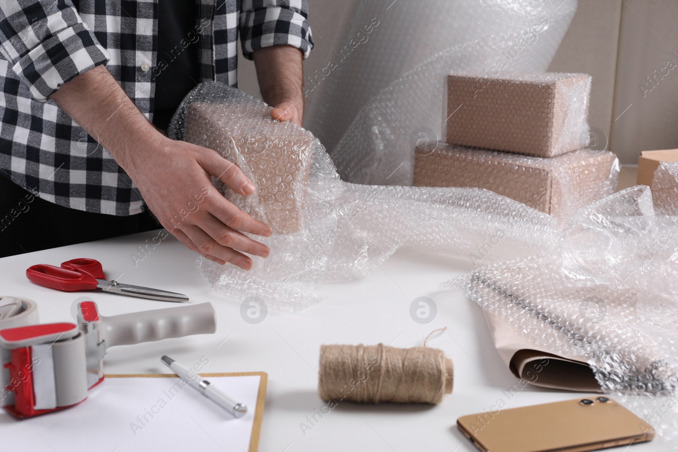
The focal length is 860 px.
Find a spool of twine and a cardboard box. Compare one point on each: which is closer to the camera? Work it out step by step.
Spool of twine: pixel (384, 374), depth ≈ 77.5 cm
Cardboard box: pixel (521, 176), depth ≈ 122.0 cm
Comparison: 77.5 < 122.0
Closer: spool of twine
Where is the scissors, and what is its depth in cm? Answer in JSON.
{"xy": [91, 281], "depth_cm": 98.8}
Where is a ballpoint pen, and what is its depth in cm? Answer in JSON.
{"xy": [205, 387], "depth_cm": 79.3}
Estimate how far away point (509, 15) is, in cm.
136.1
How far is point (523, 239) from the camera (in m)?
1.062
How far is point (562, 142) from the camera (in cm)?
124.8
